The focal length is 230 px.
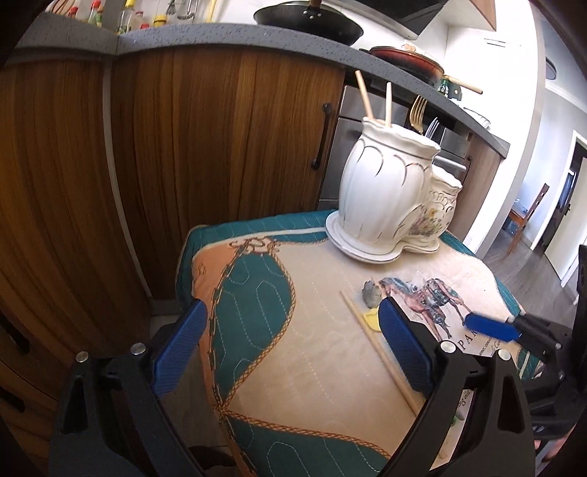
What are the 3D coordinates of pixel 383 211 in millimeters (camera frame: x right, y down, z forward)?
(87, -27, 197)

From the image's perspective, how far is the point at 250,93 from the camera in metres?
0.35

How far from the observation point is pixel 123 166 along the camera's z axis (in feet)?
1.12

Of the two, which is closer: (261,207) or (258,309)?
(258,309)

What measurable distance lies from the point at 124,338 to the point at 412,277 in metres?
0.53

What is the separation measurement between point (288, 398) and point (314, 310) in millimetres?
83

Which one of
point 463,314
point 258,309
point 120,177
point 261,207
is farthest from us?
point 261,207

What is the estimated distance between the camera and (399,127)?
8.35 inches

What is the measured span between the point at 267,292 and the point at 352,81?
476 millimetres

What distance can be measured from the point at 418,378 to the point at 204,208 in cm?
48.7

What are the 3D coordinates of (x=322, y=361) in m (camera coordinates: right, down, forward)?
(0.024, 0.092, 0.152)

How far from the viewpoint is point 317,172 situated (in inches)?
19.85

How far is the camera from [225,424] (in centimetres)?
10.9

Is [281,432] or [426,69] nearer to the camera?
[281,432]

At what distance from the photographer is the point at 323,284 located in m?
0.22

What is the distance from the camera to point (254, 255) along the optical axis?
227 millimetres

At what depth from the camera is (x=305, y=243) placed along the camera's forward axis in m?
0.26
